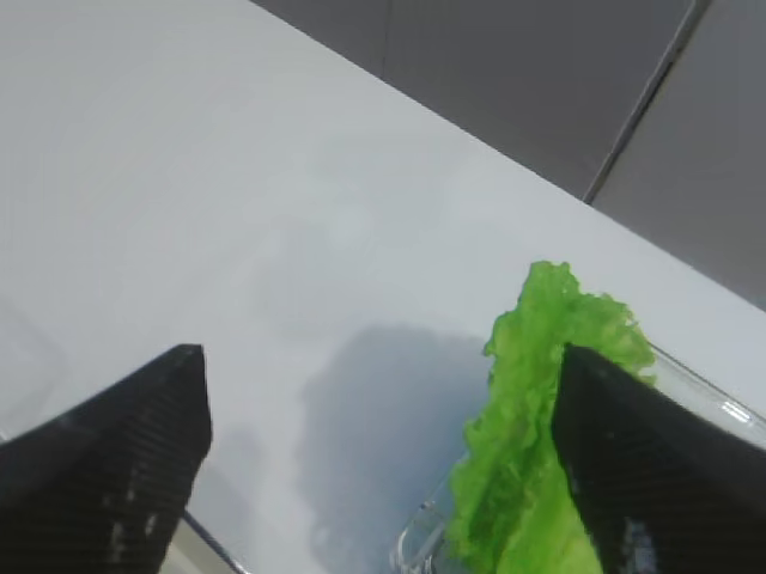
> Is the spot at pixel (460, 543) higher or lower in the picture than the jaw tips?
lower
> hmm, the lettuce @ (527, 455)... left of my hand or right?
right
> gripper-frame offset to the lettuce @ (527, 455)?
right: 1.9 inches, down: 2.4 inches and forward: 2.1 inches
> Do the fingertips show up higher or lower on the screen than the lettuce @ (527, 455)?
higher
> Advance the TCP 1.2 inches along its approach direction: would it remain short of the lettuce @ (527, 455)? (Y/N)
Y
